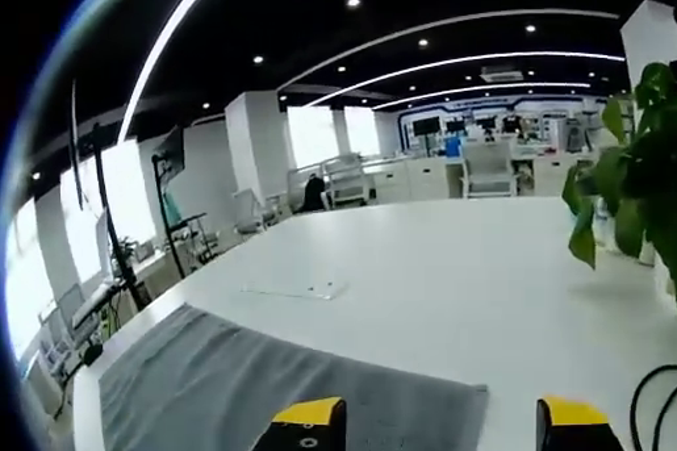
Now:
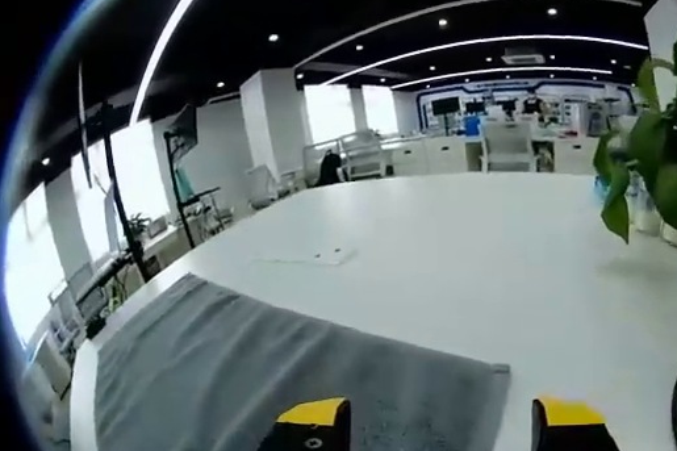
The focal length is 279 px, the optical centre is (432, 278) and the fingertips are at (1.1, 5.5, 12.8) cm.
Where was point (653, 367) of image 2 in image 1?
[617, 380]
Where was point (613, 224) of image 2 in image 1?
[580, 251]
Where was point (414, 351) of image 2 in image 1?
[405, 377]
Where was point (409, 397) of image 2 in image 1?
[403, 417]
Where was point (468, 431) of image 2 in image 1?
[452, 447]
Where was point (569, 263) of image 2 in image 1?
[542, 289]
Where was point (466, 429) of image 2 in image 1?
[450, 444]
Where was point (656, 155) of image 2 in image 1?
[617, 190]
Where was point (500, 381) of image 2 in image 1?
[479, 402]
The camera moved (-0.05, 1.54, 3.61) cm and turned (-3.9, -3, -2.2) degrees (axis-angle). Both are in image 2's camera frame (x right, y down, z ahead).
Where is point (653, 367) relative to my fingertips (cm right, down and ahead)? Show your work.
In image 1: (617, 380)
Lens distortion: too large to triangulate
Depth by eye: about 15.4 cm
Right of the camera: about 16.9 cm
Down from the camera: about 6.8 cm
From the fingertips = (right, down, depth) - fingertips = (16.9, 6.8, 15.4) - (1.1, 5.5, 12.8) = (15.8, 1.3, 2.6) cm
Between the fingers? no
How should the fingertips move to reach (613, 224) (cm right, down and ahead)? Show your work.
In image 1: (580, 251)
Lens distortion: too large to triangulate
Depth by eye: about 26.2 cm
Right of the camera: about 20.4 cm
Down from the camera: about -6.1 cm
From the fingertips = (right, down, depth) - fingertips = (20.4, -6.1, 26.2) - (1.1, 5.5, 12.8) = (19.3, -11.6, 13.4) cm
Between the fingers? no
